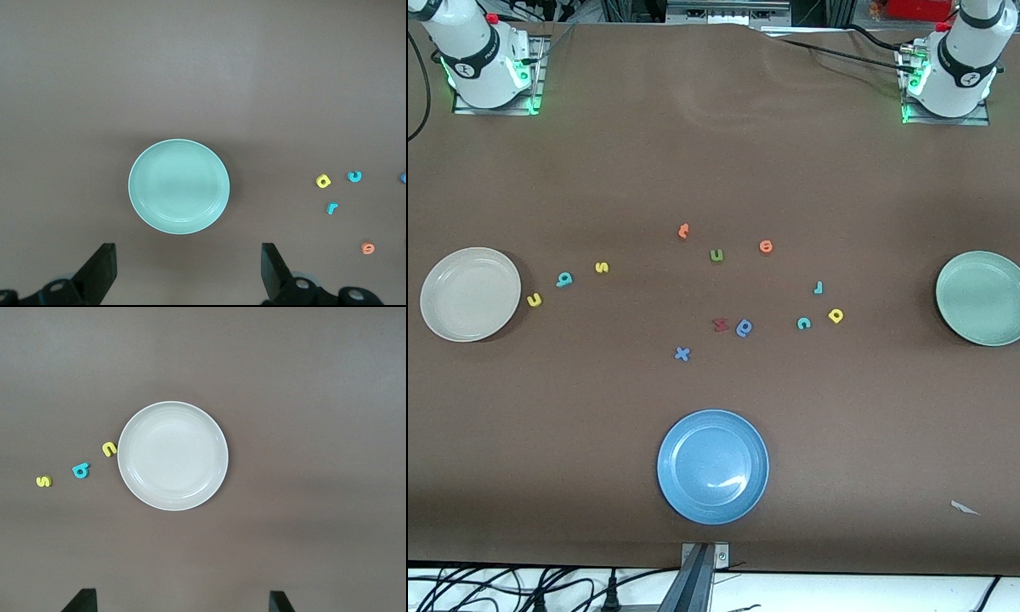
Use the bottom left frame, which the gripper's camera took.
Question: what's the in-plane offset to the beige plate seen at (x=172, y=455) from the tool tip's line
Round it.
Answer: 4 centimetres to the left and 8 centimetres up

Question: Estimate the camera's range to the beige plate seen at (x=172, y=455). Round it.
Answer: 55 centimetres

